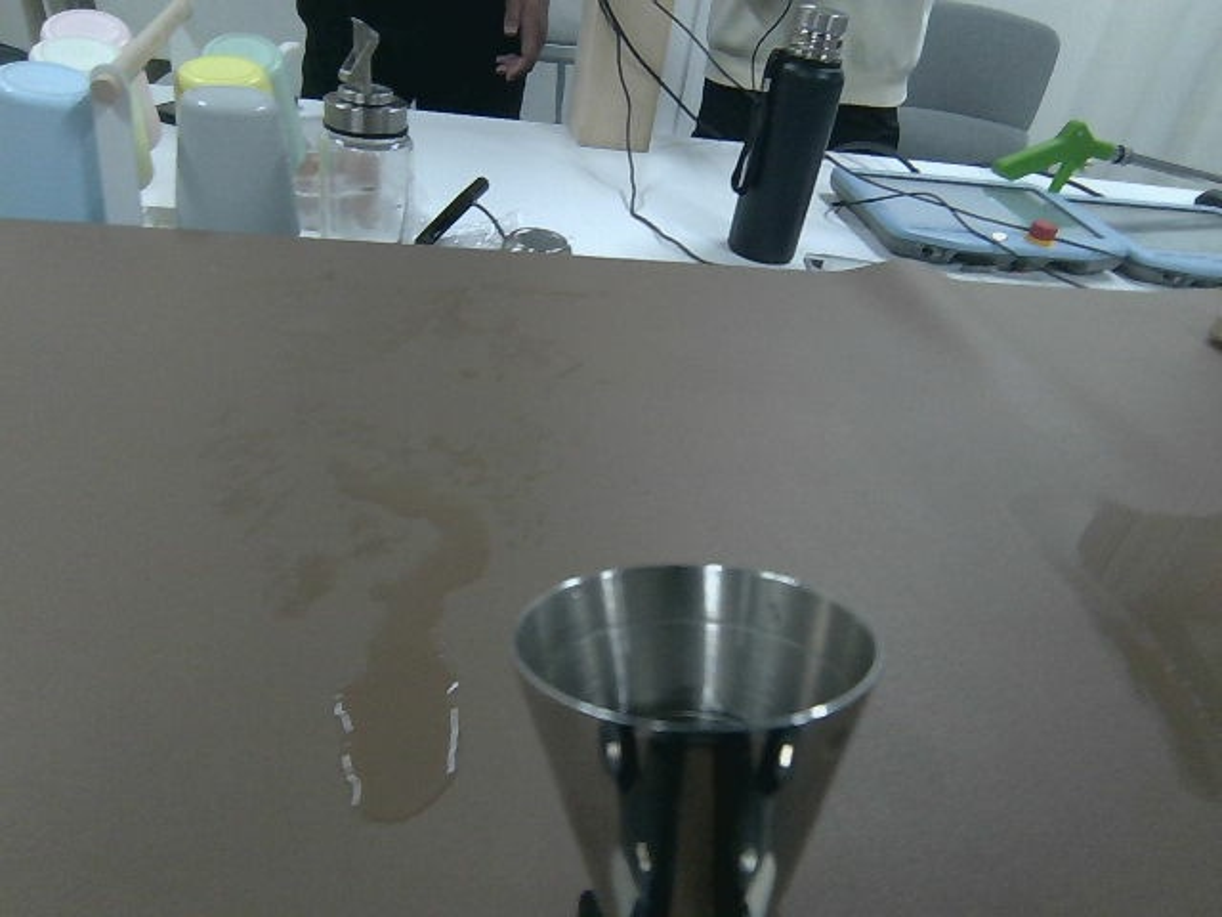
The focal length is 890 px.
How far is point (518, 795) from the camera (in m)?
0.247
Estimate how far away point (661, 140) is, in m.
1.196
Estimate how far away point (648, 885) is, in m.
0.181
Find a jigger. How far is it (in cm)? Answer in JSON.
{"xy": [659, 730], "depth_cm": 16.5}
